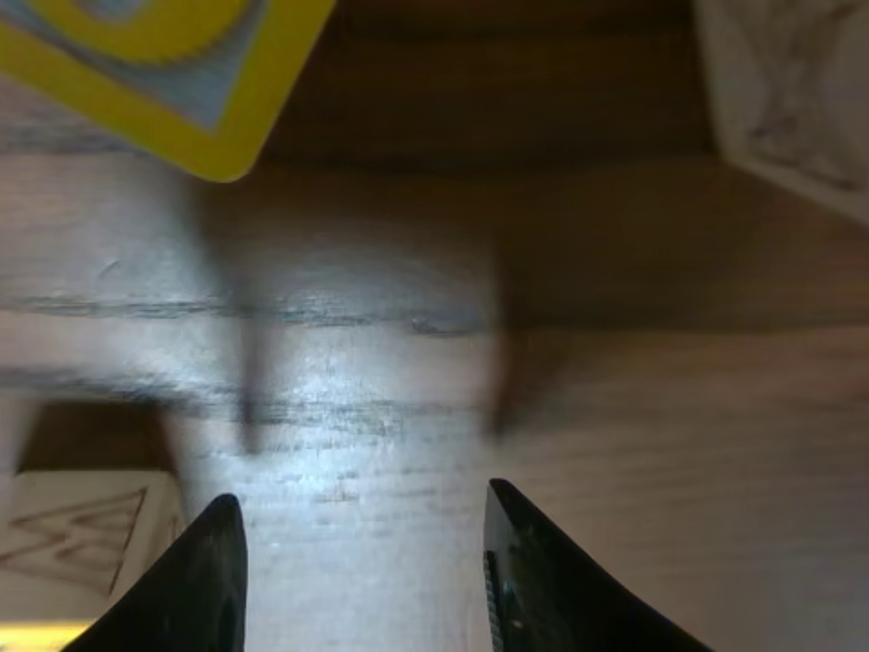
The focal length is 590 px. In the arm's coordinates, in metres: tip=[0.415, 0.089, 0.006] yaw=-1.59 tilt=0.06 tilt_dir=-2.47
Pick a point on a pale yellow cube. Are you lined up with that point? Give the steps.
Pale yellow cube: pixel (84, 526)
Going straight down, the gripper lands at: (346, 477)
Offset right in the picture ≈ -0.043 m
Offset up in the picture ≈ 0.001 m
Picture right, in the arm's axes = (cos(yaw), sin(yaw)) = (cos(-1.59), sin(-1.59)) = (-0.019, -1.000)
Picture up, in the arm's axes = (-sin(yaw), cos(yaw)) = (1.000, -0.019)
Move = offset right × picture right + offset up × picture up = -0.043 × (-0.019, -1.000) + 0.001 × (1.000, -0.019) = (0.002, 0.043) m
Goal = tip + move = (0.415, 0.089) + (0.002, 0.043) = (0.417, 0.132) m
Distance to move = √(0.002² + 0.043²) = 0.043 m
Lined up (within 0.02 m)? 0.043 ≥ 0.02, so no
